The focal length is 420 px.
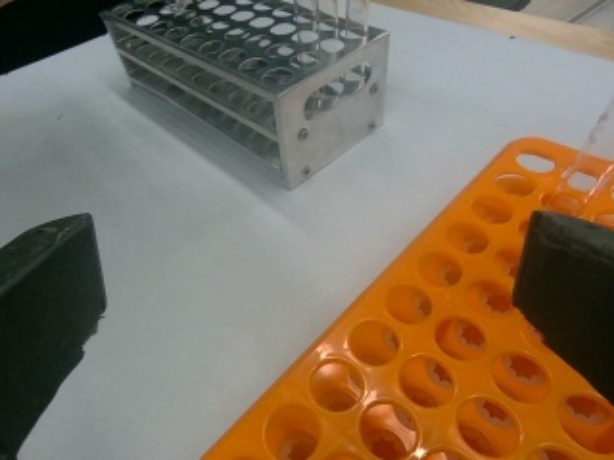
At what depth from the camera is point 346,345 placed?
6.26 inches

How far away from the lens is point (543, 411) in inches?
5.52

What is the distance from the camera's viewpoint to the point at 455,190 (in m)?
0.278

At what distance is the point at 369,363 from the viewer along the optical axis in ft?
0.512

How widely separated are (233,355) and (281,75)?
0.165 m

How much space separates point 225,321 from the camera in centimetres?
22.5

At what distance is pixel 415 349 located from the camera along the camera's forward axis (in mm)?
156

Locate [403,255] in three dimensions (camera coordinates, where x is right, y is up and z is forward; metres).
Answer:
(0.042, -0.011, 0.185)

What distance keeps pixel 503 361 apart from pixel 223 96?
0.239 metres

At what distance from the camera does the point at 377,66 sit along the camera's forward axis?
290 mm

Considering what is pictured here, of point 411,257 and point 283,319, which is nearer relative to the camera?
point 411,257

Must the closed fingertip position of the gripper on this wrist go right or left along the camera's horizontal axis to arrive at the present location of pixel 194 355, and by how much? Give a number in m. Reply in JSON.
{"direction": "left", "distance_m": 0.059}

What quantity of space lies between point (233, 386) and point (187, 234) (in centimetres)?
11.0

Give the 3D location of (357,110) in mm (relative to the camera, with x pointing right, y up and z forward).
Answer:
(36, 85, 300)

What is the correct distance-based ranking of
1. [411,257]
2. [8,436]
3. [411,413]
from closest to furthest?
[8,436] → [411,413] → [411,257]

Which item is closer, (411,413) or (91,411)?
(411,413)

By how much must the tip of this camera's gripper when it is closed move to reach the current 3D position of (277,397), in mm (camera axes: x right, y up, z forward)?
(-11, -53, 35)

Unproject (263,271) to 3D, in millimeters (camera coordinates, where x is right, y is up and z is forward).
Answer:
(-26, -24, 246)

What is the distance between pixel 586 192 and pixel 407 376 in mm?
125

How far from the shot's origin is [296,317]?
22.3 cm

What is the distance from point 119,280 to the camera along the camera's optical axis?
0.816ft

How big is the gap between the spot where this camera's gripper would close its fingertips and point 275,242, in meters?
0.149

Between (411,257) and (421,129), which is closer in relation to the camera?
(411,257)

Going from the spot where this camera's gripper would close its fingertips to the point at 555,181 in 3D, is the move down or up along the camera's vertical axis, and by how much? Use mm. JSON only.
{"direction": "up", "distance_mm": 30}

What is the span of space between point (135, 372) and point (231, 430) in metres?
0.091

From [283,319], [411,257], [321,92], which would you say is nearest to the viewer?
[411,257]

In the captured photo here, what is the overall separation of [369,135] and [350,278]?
0.135 metres
